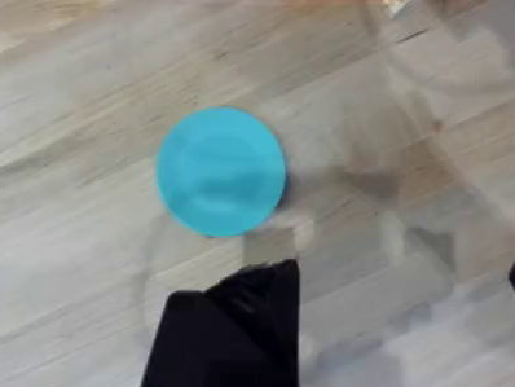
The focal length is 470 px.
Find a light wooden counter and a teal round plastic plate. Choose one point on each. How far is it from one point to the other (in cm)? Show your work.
Light wooden counter: pixel (31, 322), depth ≈ 42.4 cm
Teal round plastic plate: pixel (220, 168), depth ≈ 42.3 cm
Offset in the image plane ≈ 21.9 cm
Depth offset = 42.4 - 42.3 = 0.1 cm
Straight-line distance = sqrt(offset in the image plane^2 + depth offset^2) = sqrt(21.9^2 + 0.1^2) = 21.9 cm
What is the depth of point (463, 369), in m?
0.44
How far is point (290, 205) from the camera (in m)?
0.43
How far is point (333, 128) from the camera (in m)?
0.43
